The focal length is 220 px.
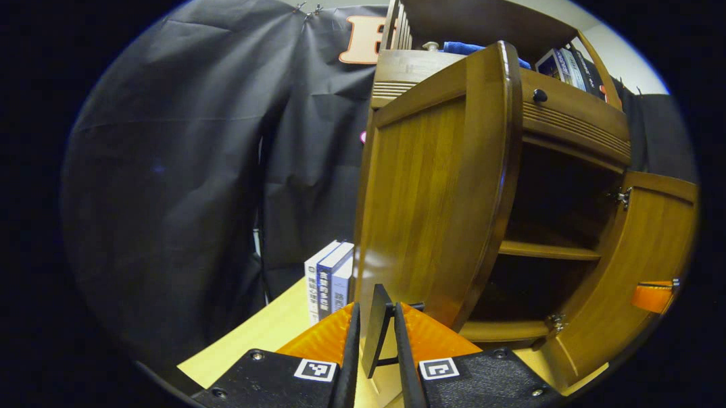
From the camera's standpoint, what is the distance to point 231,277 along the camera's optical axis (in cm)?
62.2

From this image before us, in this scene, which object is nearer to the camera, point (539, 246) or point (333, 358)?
point (333, 358)

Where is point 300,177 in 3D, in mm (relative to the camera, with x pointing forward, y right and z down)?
(694, -209, -100)

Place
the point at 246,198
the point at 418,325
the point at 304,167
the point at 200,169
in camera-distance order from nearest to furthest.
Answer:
the point at 418,325, the point at 200,169, the point at 246,198, the point at 304,167

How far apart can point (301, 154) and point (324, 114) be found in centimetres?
17.3

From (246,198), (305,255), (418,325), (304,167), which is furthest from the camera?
(305,255)

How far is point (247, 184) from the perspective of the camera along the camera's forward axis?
57.4cm

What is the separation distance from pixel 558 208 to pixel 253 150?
95.4 cm

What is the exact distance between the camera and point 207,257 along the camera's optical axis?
1.623 feet

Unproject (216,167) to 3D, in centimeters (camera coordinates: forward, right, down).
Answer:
(46.4, -38.3, -10.8)

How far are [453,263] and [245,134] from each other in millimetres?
602

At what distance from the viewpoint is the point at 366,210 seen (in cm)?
34.8

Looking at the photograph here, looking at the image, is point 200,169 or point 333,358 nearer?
point 333,358

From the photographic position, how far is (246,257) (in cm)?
68.1

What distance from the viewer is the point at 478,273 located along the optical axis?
105 mm

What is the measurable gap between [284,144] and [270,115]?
120 millimetres

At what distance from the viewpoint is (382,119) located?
11.29 inches

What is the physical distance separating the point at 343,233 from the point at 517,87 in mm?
742

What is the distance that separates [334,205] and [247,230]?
0.325m

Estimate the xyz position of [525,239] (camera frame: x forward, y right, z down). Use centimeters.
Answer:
(35.5, 34.0, 8.5)

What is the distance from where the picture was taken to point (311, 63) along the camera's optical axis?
0.635 m

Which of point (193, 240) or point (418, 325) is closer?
point (418, 325)

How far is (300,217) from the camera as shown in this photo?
29.02 inches
